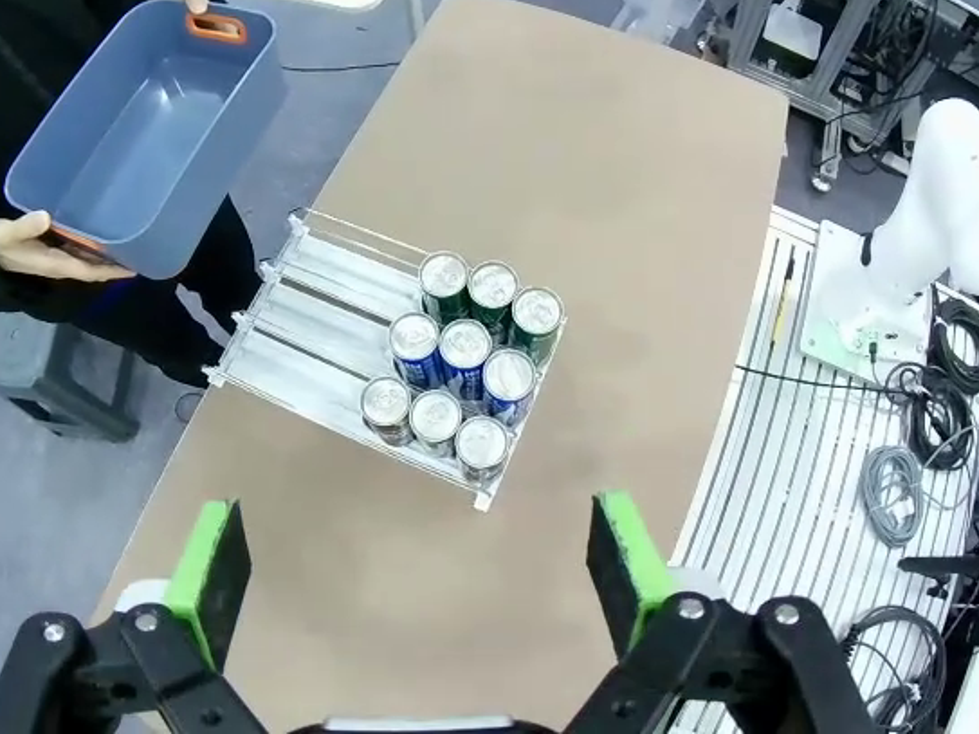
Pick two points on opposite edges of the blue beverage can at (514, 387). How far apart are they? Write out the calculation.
True span ≈ 4.6 cm
Edge pixels: (485, 387), (532, 387)
Apparent span = 532 − 485 = 47 px
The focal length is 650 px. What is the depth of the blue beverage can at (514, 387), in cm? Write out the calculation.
Depth = focal length × true span / apparent span = 650 × 4.6 / 47 = 63.6 cm
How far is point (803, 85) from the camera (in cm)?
172.2
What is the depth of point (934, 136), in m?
0.512
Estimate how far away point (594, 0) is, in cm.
219.6
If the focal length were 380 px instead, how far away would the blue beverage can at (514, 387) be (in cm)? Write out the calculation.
Depth = focal length × true span / apparent span = 380 × 4.6 / 47 = 37.2 cm
